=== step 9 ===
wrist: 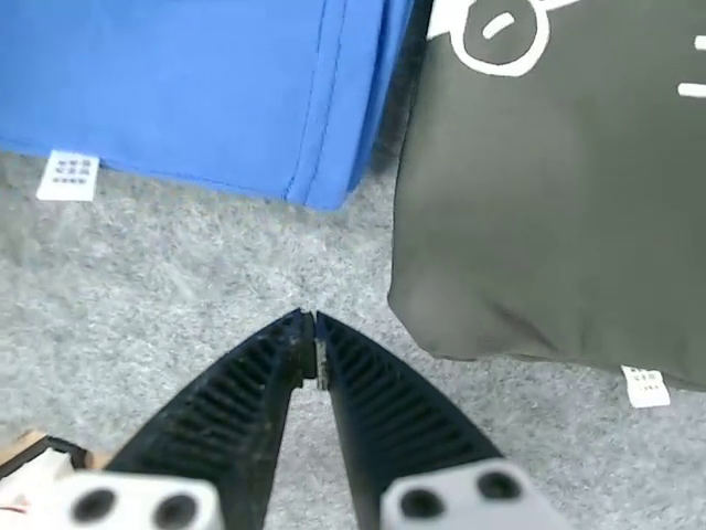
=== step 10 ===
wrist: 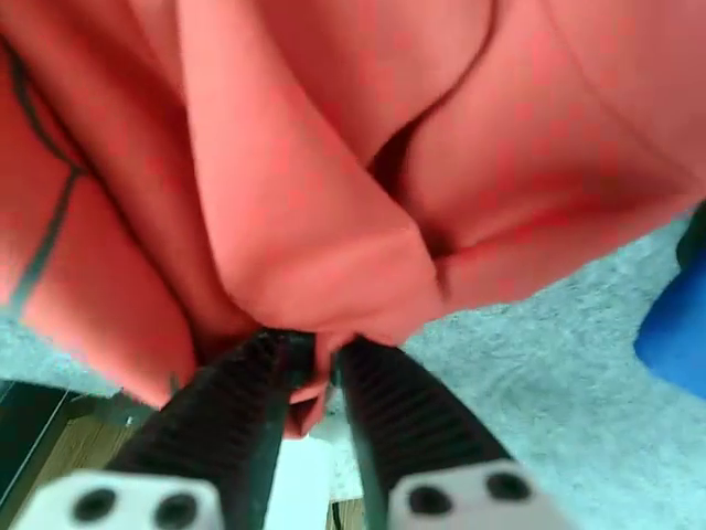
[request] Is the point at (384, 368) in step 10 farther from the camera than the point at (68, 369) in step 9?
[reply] No.
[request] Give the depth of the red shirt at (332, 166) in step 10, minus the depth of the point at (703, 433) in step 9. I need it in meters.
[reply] -0.127 meters.
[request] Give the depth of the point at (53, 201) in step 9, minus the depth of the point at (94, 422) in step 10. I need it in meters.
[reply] -0.071 meters.
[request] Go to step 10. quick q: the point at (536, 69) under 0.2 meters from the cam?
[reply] Yes.
